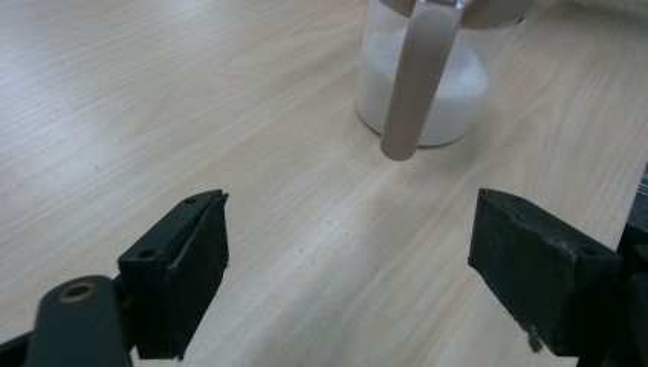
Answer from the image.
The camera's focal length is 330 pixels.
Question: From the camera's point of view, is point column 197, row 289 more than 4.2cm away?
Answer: Yes

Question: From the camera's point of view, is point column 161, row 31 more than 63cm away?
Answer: No

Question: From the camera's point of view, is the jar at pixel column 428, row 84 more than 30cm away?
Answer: No

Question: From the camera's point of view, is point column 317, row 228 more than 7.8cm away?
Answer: Yes

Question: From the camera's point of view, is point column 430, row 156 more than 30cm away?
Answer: No

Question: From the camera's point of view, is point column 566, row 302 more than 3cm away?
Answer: Yes

